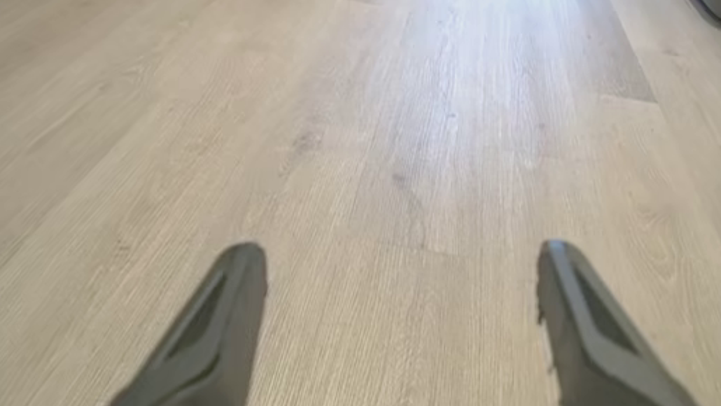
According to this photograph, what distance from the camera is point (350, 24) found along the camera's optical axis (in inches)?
61.13

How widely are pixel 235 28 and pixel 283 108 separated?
1.162 ft

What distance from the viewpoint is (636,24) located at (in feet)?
5.821

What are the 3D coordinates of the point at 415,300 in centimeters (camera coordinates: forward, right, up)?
(83.6, 6.6, -11.8)

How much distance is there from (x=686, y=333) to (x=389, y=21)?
1.032 meters

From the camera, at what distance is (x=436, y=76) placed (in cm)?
137.2

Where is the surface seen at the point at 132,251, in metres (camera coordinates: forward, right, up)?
(0.872, -0.281, -0.059)

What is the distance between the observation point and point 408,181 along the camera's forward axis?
104.9 cm

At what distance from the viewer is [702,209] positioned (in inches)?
41.55

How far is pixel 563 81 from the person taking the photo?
141.2 cm

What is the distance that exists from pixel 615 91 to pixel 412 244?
73.3 cm

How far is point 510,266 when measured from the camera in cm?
89.9

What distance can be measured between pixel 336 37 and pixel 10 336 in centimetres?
93.6

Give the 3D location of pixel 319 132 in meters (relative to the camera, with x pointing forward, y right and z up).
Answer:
(1.148, -0.068, 0.120)

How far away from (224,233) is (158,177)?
0.528 ft

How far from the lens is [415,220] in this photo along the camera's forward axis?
0.965 m

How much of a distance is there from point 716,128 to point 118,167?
3.607 feet

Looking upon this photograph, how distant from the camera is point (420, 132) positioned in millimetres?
1179
